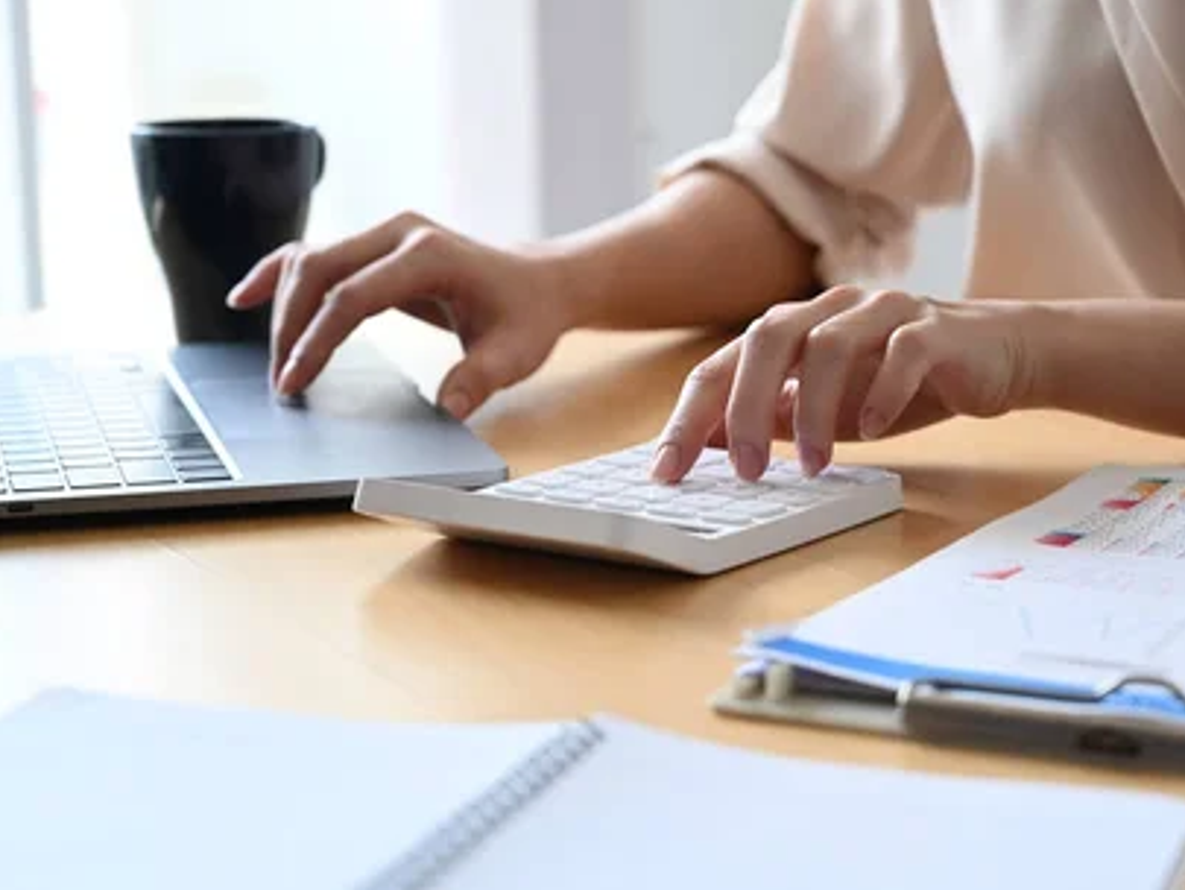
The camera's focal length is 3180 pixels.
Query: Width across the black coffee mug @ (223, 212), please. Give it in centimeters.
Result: 10.8 centimeters
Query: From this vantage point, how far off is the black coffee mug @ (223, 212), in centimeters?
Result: 153.5 centimeters
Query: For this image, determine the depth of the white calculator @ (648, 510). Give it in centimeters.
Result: 114.7 centimeters
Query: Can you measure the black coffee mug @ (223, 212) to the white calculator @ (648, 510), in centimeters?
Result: 46.4 centimeters
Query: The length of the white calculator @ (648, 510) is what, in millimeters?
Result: 193 millimeters
